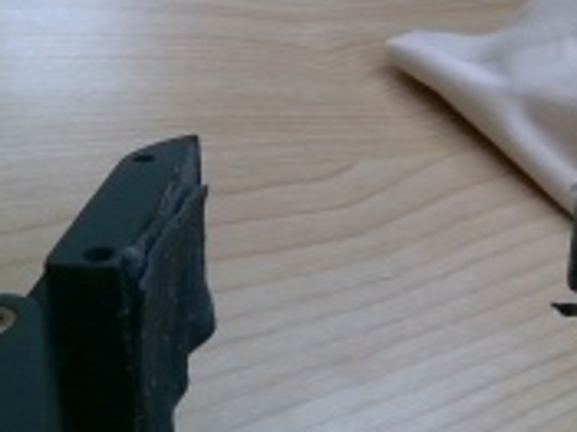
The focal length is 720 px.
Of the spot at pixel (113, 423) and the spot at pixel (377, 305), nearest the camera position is the spot at pixel (113, 423).
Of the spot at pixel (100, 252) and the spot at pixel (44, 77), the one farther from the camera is the spot at pixel (44, 77).
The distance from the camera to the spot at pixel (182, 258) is 0.090 m.
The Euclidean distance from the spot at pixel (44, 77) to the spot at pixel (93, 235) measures 0.116 m.
